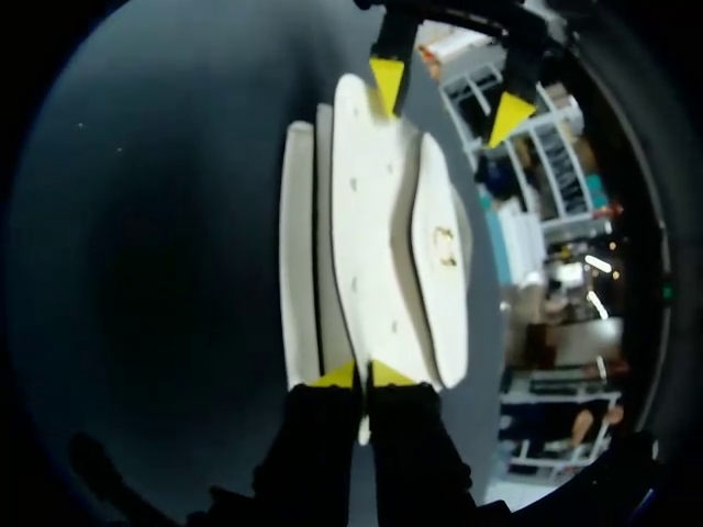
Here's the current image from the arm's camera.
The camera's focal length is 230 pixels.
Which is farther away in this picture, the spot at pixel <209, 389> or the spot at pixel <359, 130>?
spot at pixel <359, 130>

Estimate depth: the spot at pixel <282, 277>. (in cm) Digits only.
13.0

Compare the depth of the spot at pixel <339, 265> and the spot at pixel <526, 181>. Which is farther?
spot at pixel <526, 181>

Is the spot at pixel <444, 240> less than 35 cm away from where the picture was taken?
Yes

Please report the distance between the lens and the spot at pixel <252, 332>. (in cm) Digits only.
11.3

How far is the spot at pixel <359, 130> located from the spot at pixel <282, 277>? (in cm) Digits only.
9.5

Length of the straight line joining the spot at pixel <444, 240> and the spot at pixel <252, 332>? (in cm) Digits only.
13.2

